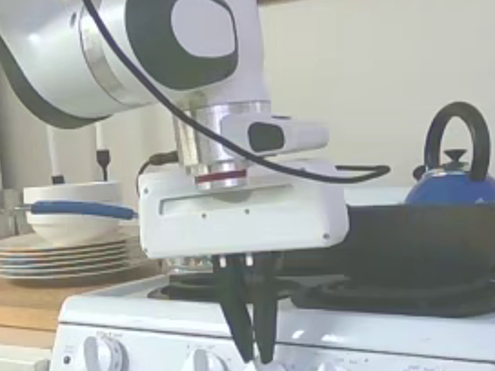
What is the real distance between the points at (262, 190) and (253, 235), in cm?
3.9
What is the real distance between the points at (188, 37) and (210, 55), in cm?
2.3
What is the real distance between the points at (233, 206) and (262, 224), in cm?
3.2
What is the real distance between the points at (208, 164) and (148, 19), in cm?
13.5
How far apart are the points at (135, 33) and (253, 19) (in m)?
0.137
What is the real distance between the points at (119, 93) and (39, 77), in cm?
7.0
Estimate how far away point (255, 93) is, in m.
0.598
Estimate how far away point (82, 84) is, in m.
0.536
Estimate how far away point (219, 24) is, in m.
0.539
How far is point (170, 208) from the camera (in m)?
0.650
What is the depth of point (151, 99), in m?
0.534
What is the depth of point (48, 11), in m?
0.553
